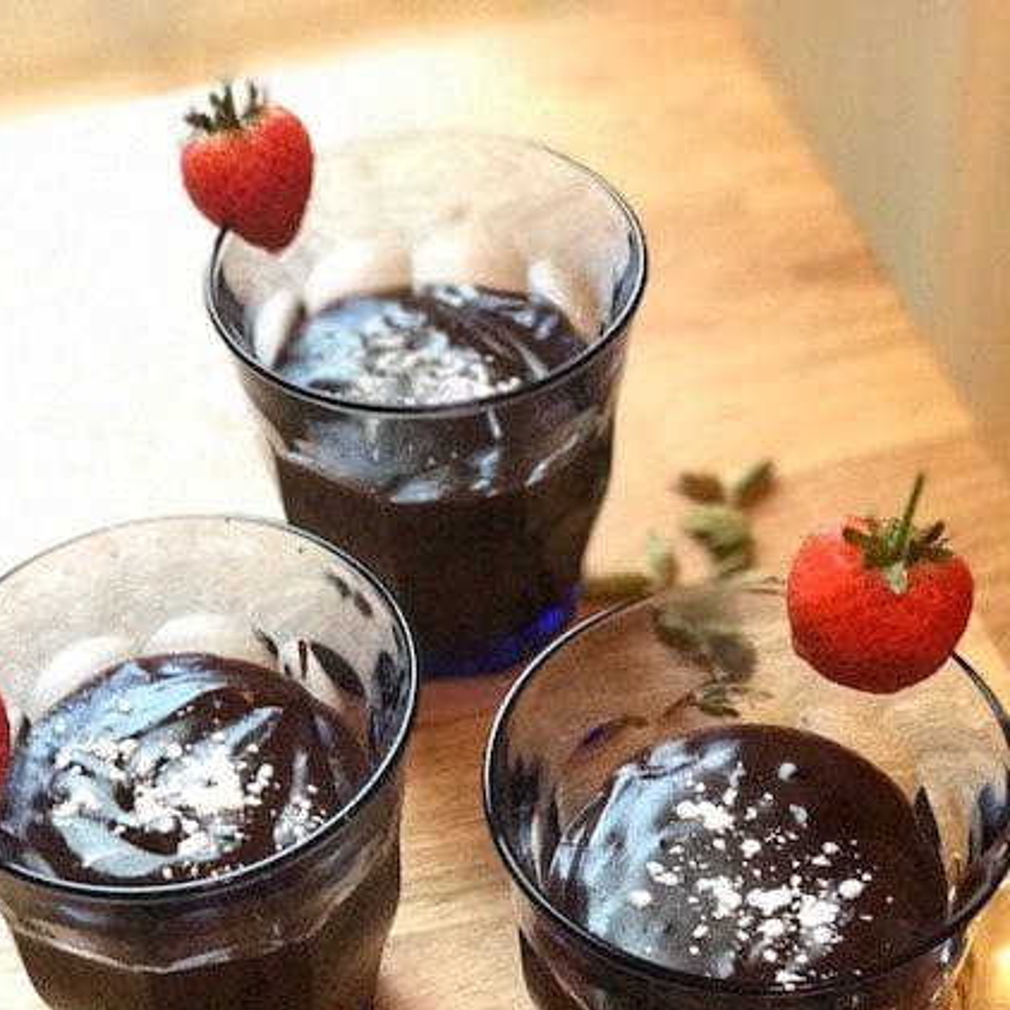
> Tell me the distance from the viewpoint to the glass rim at (276, 858). No need to be exact. Answer in a sentence.
Judging by eye, the glass rim at (276, 858) is 55 cm from the camera.
> Tell me the distance from the viewpoint to the chocolate pudding at (762, 929). No need to be exact. Answer in a sentence.
Judging by eye, the chocolate pudding at (762, 929) is 56 cm from the camera.
> Tell me the distance from the viewpoint to the spot at pixel (118, 321). No need to be exact. Answer in a sentence.
Judging by eye, the spot at pixel (118, 321) is 76 cm from the camera.
> Tell me the distance from the viewpoint to the red strawberry at (877, 599). No need to be exact. Answer in a sentence.
Judging by eye, the red strawberry at (877, 599) is 56 cm from the camera.
> Tell me the distance from the viewpoint to the green strawberry leaves at (898, 542). No need to be exact. Answer in a sentence.
Judging by eye, the green strawberry leaves at (898, 542) are 56 cm from the camera.
> Tell me the distance from the viewpoint to the spot at pixel (539, 534). No need to be exact. Answer in a sentence.
Judging by eye, the spot at pixel (539, 534) is 66 cm from the camera.
> nearer the camera? the spot at pixel (240, 798) or the spot at pixel (551, 281)
Answer in a sentence.
Comparing how far the spot at pixel (240, 798) and the spot at pixel (551, 281) are from the camera, the nearer is the spot at pixel (240, 798).
